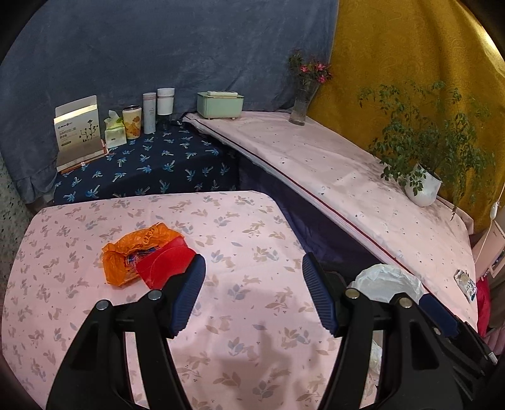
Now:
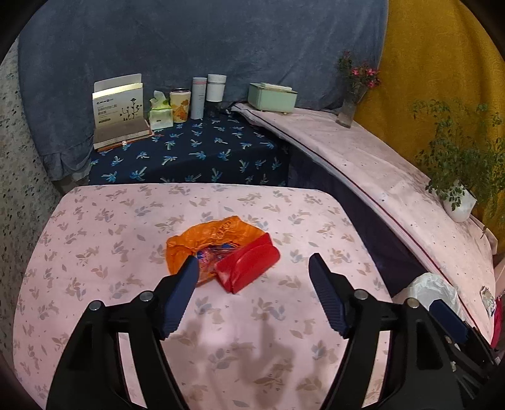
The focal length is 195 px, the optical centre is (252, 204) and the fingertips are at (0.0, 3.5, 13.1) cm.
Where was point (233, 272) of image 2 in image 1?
[151, 273]
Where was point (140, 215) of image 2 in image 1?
[89, 228]
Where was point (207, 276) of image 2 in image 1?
[133, 276]
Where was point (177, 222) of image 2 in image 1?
[116, 232]
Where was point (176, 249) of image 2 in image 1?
[109, 254]
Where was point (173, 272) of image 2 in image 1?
[107, 273]
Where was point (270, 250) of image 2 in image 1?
[184, 251]
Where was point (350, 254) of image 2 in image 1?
[278, 252]
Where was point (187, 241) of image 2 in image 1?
[120, 247]
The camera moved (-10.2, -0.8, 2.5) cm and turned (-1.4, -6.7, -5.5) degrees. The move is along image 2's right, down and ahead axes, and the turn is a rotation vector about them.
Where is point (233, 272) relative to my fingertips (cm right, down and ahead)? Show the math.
In image 1: (151, 273)
Lens distortion: too large to triangulate
Depth by eye ≈ 23.3 cm
Right of the camera ≈ -2.4 cm
Down from the camera ≈ 8.5 cm
From the fingertips = (right, down, depth) - fingertips = (-2.4, 8.5, 23.3) - (0.0, 3.5, 13.1) = (-2.4, 5.0, 10.2) cm
Between the fingers? no
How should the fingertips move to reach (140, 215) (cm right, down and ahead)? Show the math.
In image 1: (89, 228)
Lens distortion: too large to triangulate
Depth by eye ≈ 30.5 cm
Right of the camera ≈ -19.9 cm
Down from the camera ≈ 1.9 cm
From the fingertips = (right, down, depth) - fingertips = (-19.9, 1.9, 30.5) - (0.0, 3.5, 13.1) = (-19.9, -1.6, 17.4) cm
Between the fingers? no
